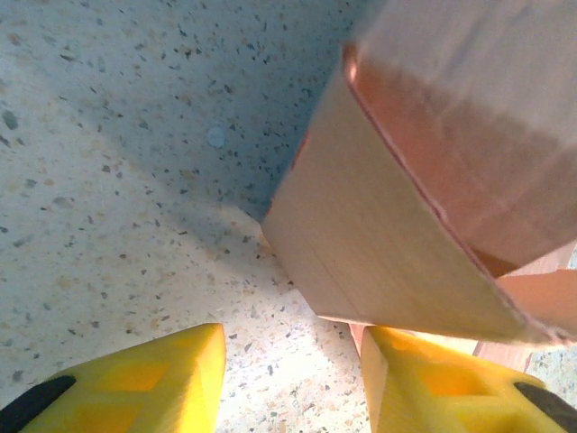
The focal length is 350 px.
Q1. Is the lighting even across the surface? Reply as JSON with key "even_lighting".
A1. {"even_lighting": false}

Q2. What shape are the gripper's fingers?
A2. They are wedge-shaped, with angular edges.

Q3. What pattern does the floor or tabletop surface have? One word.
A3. Speckled

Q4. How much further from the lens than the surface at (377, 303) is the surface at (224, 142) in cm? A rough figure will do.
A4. approximately 6 cm

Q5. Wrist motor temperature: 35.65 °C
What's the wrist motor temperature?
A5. 35.65 °C

